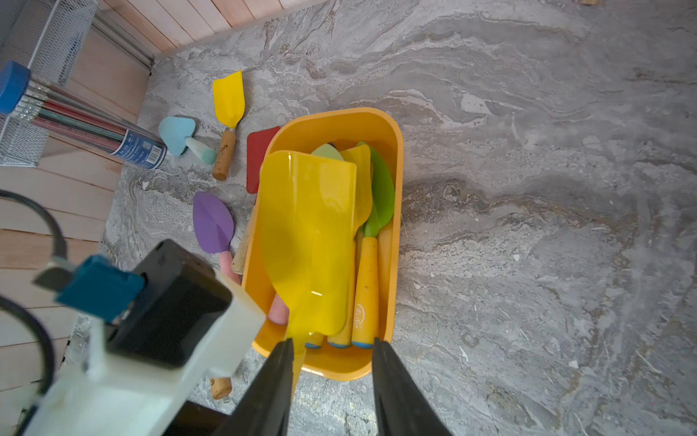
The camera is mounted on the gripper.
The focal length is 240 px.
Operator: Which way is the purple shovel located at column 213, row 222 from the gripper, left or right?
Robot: left
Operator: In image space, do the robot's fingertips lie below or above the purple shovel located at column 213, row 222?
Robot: below
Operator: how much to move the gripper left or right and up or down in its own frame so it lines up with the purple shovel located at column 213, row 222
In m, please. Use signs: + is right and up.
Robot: [-0.197, -0.096]
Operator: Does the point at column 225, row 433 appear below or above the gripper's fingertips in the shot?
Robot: below
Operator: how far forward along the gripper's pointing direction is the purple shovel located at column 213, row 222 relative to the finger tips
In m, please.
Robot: 0.280
